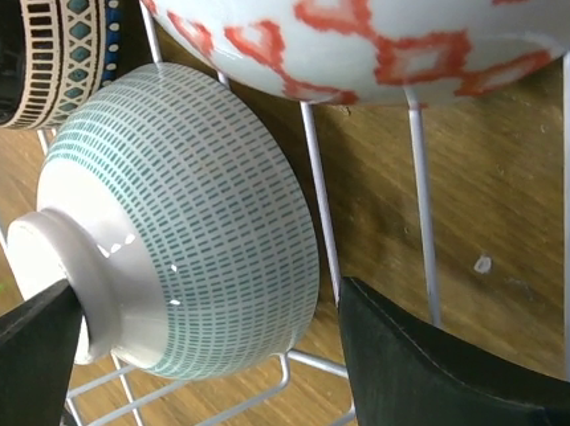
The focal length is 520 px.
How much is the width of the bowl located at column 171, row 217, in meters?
Approx. 0.071 m.
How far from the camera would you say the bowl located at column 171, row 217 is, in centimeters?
Approx. 14.1 cm.
